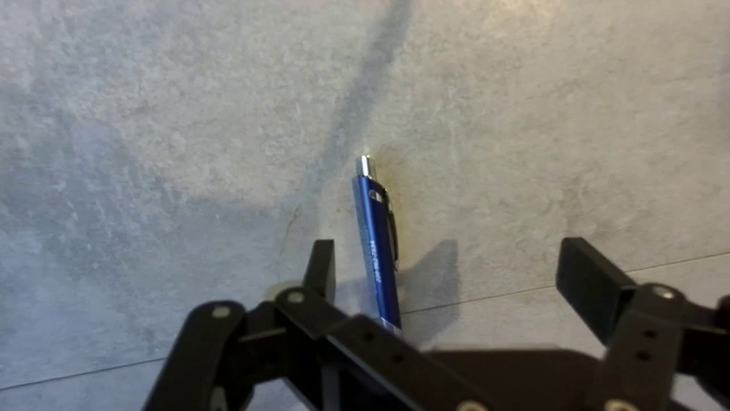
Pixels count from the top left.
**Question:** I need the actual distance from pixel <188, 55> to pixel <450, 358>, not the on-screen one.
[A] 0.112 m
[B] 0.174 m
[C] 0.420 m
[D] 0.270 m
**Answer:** B

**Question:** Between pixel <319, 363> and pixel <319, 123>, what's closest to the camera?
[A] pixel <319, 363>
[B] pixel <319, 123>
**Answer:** A

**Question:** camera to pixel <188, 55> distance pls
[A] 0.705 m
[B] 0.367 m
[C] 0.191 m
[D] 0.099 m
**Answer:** C

